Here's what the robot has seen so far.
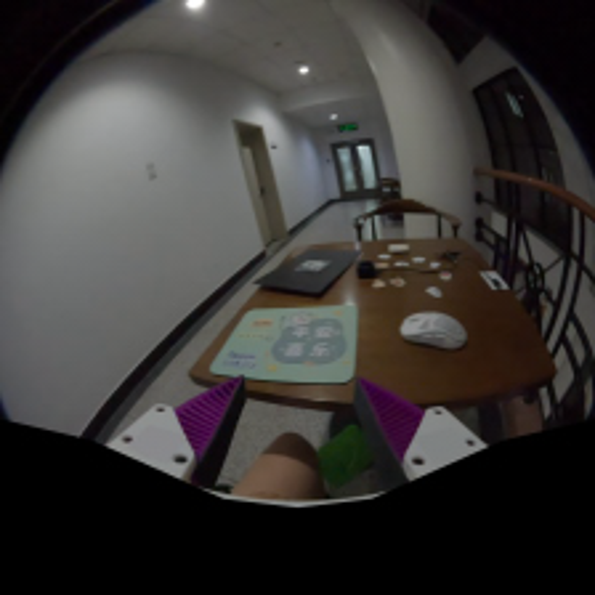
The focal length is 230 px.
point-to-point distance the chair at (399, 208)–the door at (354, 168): 5.86 m.
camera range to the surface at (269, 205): 3.81 m.
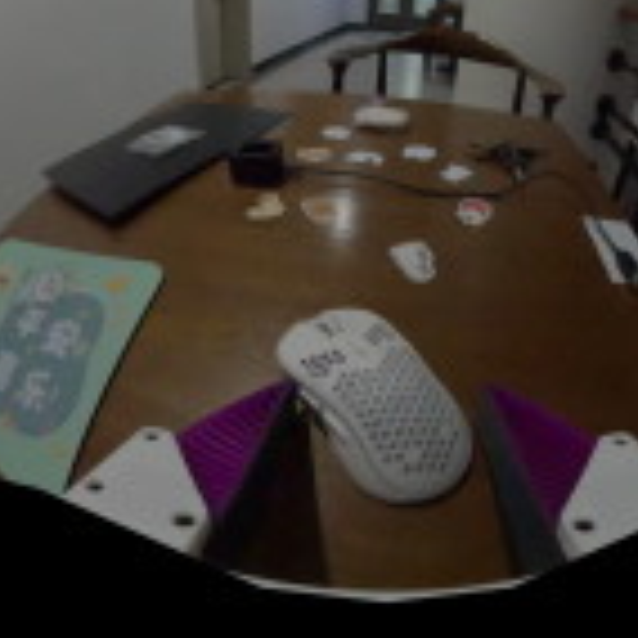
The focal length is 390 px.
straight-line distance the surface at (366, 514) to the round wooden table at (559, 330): 0.18 m.
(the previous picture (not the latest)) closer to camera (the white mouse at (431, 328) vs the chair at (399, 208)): The white mouse.
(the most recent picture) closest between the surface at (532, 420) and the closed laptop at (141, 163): The surface at (532, 420).
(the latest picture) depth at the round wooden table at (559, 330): 0.24 m.
